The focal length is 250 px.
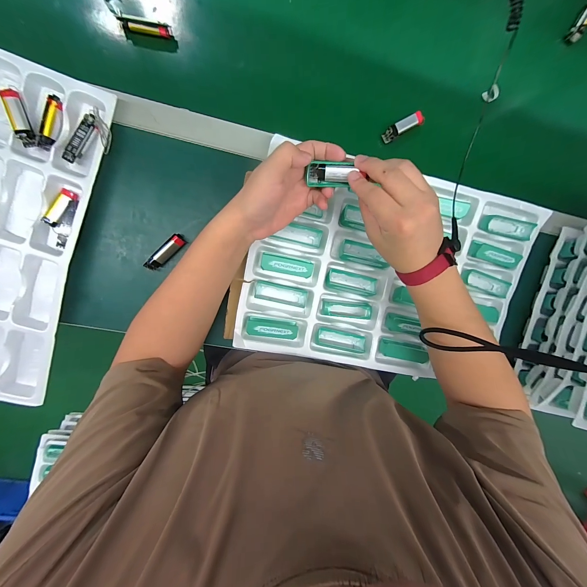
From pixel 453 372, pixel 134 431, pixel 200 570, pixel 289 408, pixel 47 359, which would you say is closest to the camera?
pixel 200 570

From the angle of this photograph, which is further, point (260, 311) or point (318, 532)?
point (260, 311)

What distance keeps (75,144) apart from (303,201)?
31.5 centimetres

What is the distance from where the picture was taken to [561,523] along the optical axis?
218 mm

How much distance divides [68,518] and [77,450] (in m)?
0.07

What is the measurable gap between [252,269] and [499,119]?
1.862 feet

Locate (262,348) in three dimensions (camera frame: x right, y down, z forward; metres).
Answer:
(-0.049, 0.088, 0.401)

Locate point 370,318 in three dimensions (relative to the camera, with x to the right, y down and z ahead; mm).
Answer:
(128, 41, 416)

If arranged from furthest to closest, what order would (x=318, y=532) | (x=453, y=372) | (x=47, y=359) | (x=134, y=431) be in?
(x=47, y=359) → (x=453, y=372) → (x=134, y=431) → (x=318, y=532)

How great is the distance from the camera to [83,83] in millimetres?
327

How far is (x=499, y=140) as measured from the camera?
507mm

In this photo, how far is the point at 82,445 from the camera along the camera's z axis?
0.22m

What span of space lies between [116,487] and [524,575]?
0.29 metres

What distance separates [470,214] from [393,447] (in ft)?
1.21

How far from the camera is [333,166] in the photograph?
288 millimetres

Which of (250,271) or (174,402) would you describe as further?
(250,271)

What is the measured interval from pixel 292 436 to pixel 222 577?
0.11 meters

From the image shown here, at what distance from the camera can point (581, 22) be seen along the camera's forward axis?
0.42 meters

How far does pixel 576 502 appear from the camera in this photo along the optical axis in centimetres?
170.3

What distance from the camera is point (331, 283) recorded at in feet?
1.30

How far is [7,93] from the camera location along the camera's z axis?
322 mm

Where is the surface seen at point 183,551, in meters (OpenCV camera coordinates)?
(-0.067, 0.158, 0.155)

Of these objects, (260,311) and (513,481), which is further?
(260,311)
